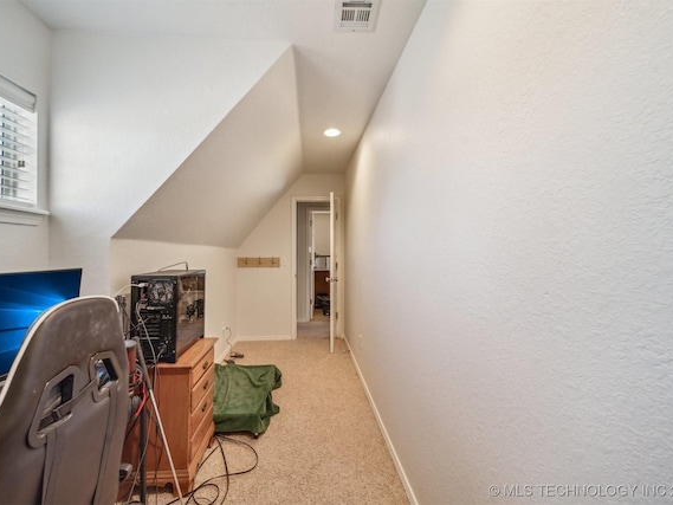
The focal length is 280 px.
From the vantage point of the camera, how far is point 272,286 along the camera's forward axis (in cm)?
421

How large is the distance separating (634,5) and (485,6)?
54 centimetres

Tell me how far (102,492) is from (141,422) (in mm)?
618

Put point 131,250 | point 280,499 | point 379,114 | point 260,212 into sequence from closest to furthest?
point 280,499 → point 131,250 → point 379,114 → point 260,212

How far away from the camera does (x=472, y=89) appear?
3.22ft

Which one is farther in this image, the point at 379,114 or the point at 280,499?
the point at 379,114

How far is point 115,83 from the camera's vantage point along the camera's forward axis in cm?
163

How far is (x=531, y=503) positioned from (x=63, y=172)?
2.52 m

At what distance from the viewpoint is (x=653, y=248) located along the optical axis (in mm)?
471

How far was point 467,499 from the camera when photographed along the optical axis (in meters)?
0.98

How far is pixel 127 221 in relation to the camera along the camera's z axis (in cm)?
163

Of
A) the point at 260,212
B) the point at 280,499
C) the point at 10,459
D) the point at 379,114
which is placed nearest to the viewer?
the point at 10,459

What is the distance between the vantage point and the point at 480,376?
36.0 inches

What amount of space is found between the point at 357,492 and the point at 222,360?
7.71 feet

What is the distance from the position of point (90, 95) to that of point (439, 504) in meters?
2.78

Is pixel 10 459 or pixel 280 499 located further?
pixel 280 499

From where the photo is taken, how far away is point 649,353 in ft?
1.56

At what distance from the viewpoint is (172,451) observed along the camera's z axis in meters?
1.51

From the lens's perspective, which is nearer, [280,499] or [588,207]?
[588,207]

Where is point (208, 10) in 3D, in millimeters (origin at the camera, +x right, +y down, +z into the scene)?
(-670, -1263, 1433)

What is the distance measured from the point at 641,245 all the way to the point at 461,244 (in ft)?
1.82

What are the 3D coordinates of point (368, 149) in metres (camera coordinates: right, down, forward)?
(0.30, -0.98, 2.68)

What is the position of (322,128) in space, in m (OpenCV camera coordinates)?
(-0.15, -1.24, 2.79)
